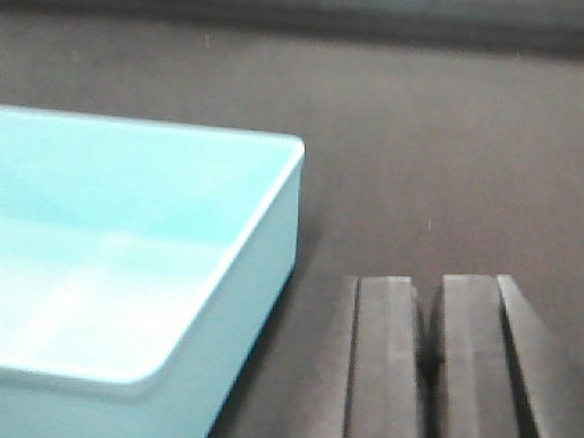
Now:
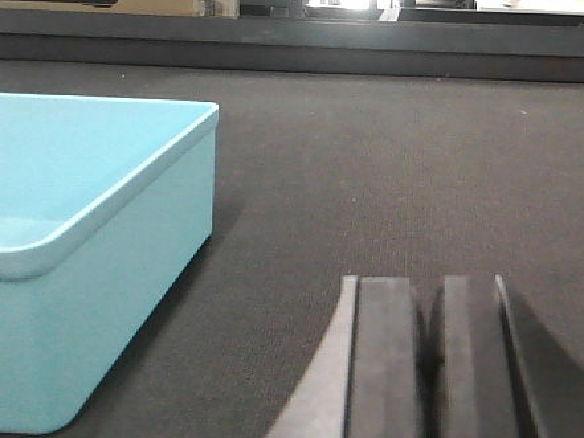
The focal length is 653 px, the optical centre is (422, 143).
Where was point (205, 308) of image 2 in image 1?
[290, 360]
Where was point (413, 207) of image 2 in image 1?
[488, 238]
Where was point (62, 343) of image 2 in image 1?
[168, 436]
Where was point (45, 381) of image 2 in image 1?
out of view
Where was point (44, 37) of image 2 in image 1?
out of view
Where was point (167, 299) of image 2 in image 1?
[255, 345]
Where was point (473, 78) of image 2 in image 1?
[554, 55]
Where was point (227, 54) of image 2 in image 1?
[306, 20]
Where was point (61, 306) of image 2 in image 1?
[166, 409]
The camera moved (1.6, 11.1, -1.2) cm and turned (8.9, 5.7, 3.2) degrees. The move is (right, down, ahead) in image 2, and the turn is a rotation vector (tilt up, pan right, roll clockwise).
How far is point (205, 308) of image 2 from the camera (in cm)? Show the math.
Match in image 1: (290, 360)
Lens distortion: small
Corrected for the turn = (290, 360) rotated by (-8.9, -5.7, -3.2) degrees = (226, 497)
Shift in y = 497 − 308 = 189 px
Pixels from centre = 497 − 143 = 354 px
Depth = (focal length × move down − pixels from centre × move ahead) ÷ shift = (653 × 11.1 − 354 × (-1.2)) ÷ 189 = (7248.3 − (-424.8)) ÷ 189 = 7673.1 ÷ 189 = 40.6 cm
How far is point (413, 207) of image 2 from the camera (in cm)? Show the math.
Match in image 1: (488, 238)
Lens distortion: small
Corrected for the turn = (488, 238) rotated by (-8.9, -5.7, -3.2) degrees = (432, 342)
Shift in y = 342 − 207 = 135 px
Pixels from centre = 342 − 143 = 199 px
Depth = (focal length × move down − pixels from centre × move ahead) ÷ shift = (653 × 11.1 − 199 × (-1.2)) ÷ 135 = (7248.3 − (-238.8)) ÷ 135 = 7487.1 ÷ 135 = 55.5 cm
